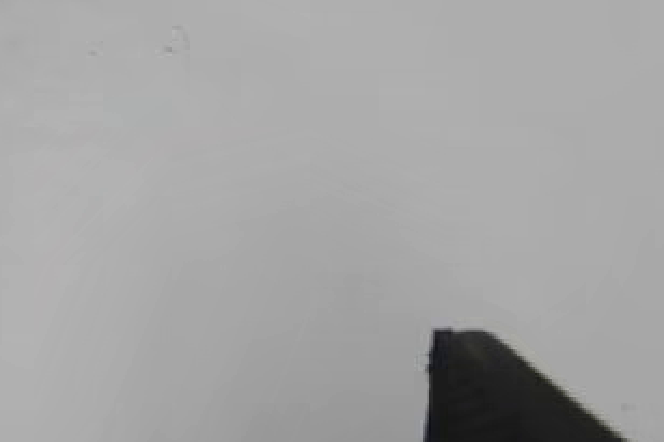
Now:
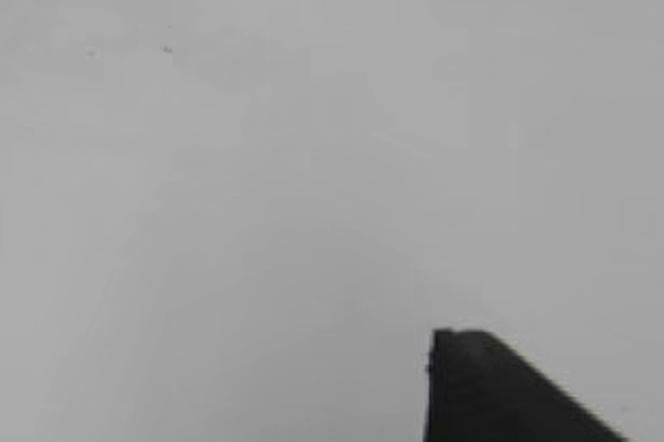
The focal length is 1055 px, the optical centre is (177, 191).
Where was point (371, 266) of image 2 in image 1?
[372, 265]
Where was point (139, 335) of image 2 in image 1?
[140, 334]
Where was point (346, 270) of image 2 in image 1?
[346, 269]
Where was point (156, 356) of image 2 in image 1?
[157, 355]
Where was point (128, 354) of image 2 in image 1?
[129, 353]
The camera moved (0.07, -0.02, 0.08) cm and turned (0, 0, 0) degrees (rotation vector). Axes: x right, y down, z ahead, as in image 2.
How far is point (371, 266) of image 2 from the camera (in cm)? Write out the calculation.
In image 1: (372, 265)
Lens distortion: small
Without the rotation = (372, 265) rotated by (0, 0, 0) degrees = (372, 265)
Parallax in x = 372 - 371 = 1 px, too small to triangulate
Estimated depth ≈ 41.3 cm
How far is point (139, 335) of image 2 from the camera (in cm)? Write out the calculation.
In image 1: (140, 334)
Lens distortion: small
Without the rotation = (140, 334) rotated by (0, 0, 0) degrees = (140, 334)
Parallax in x = 140 - 139 = 1 px, too small to triangulate
Estimated depth ≈ 39.4 cm
